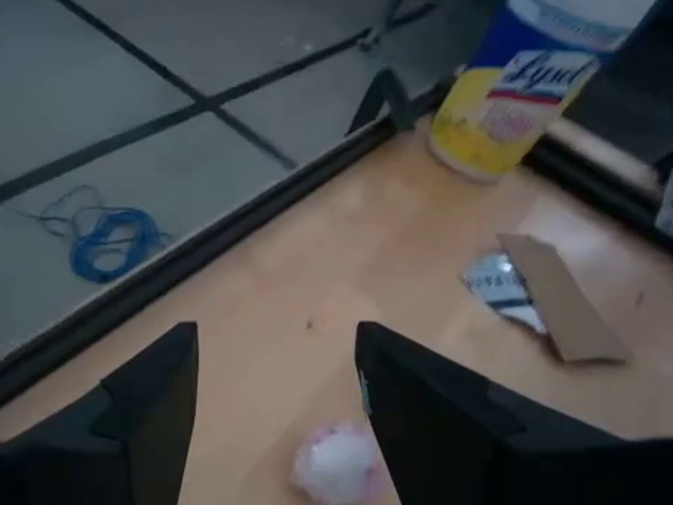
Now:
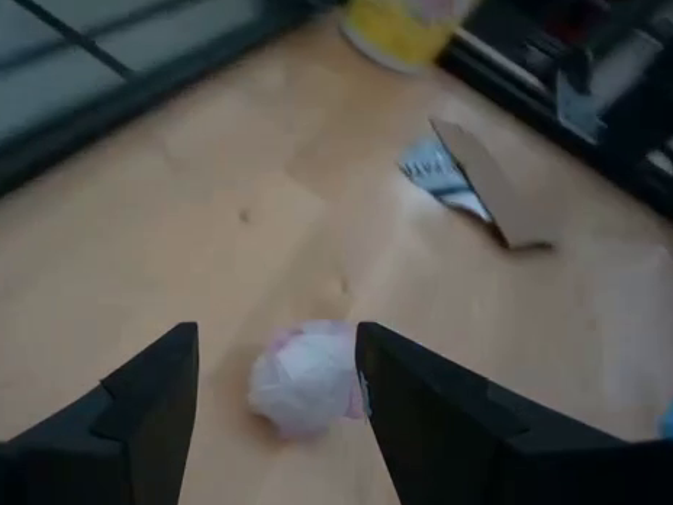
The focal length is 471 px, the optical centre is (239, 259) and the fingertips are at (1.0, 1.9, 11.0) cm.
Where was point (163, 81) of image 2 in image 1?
[260, 212]
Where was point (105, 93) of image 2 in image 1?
[216, 227]
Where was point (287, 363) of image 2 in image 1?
[317, 456]
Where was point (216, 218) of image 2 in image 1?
[284, 328]
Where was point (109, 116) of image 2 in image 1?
[217, 246]
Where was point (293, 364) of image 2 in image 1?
[321, 458]
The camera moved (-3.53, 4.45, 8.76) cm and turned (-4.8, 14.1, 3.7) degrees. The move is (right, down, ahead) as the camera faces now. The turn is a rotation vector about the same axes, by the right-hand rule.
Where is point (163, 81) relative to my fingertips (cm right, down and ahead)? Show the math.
Match in image 1: (260, 212)
Lens distortion: small
With the camera's turn undone = (260, 212) rotated by (4.8, -14.1, -3.7) degrees = (138, 173)
Shift in y = 173 - 81 = 92 px
Pixels from centre = 173 - 259 = -86 px
Depth = (focal length * move down - pixels from centre * move ahead) / shift = (471 * 4.45 - (-86) * 8.76) / 92 = (2095.95 - (-753.36)) / 92 = 2849.31 / 92 = 31.0 cm
Right of the camera = (x - centre x) * depth / focal length = (163 - 239) * 31.0 / 471 = -5.0 cm
Down from the camera = (y - centre y) * depth / focal length = (81 - 259) * 31.0 / 471 = -11.7 cm
From the fingertips = (right, down, depth) - fingertips = (-5.0, -11.7, 31.0) - (1.0, 1.9, 11.0) = (-6.0, -13.6, 20.0) cm
Between the fingers? no
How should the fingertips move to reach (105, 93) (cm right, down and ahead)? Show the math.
Match in image 1: (216, 227)
Lens distortion: small
With the camera's turn undone = (216, 227) rotated by (4.8, -14.1, -3.7) degrees = (92, 190)
Shift in y = 190 - 93 = 97 px
Pixels from centre = 190 - 259 = -69 px
Depth = (focal length * move down - pixels from centre * move ahead) / shift = (471 * 4.45 - (-69) * 8.76) / 97 = (2095.95 - (-604.44)) / 97 = 2700.39 / 97 = 27.8 cm
Right of the camera = (x - centre x) * depth / focal length = (105 - 239) * 27.8 / 471 = -7.9 cm
Down from the camera = (y - centre y) * depth / focal length = (93 - 259) * 27.8 / 471 = -9.8 cm
From the fingertips = (right, down, depth) - fingertips = (-7.9, -9.8, 27.8) - (1.0, 1.9, 11.0) = (-8.9, -11.7, 16.8) cm
Between the fingers? no
